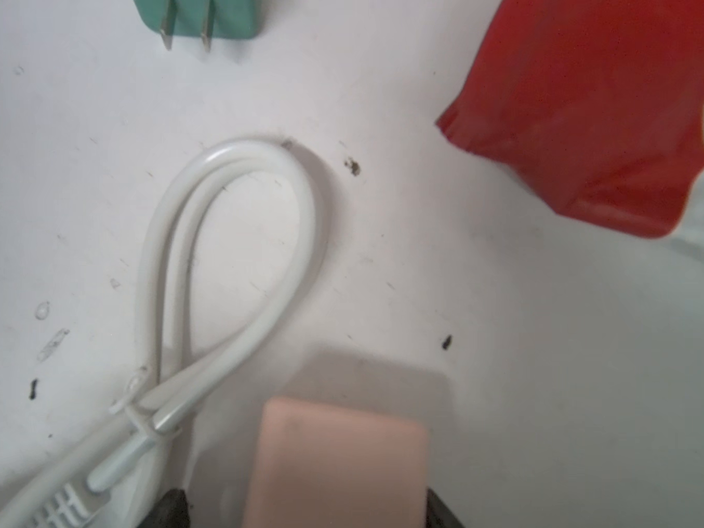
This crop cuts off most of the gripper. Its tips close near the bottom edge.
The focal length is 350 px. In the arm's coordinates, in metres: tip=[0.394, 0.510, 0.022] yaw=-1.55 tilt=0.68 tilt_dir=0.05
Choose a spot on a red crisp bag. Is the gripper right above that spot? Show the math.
Red crisp bag: at (636, 102)
Spot straight below the gripper: (296, 506)
Offset right in the image: about 0.080 m
Offset up in the image: about 0.089 m
Image right, in the arm's axes = (cos(yaw), sin(yaw)) = (cos(-1.55), sin(-1.55)) = (0.021, -1.000)
Image up, in the arm's axes = (-sin(yaw), cos(yaw)) = (1.000, 0.021)
Move = offset right * image right + offset up * image up = 0.080 * (0.021, -1.000) + 0.089 * (1.000, 0.021) = (0.091, -0.078) m
Target = tip + move = (0.394, 0.510) + (0.091, -0.078) = (0.485, 0.432) m
Distance to move = sqrt(0.091^2 + (-0.078)^2) = 0.120 m
Lined up (within 0.02 m)? 0.120 >= 0.02, so no
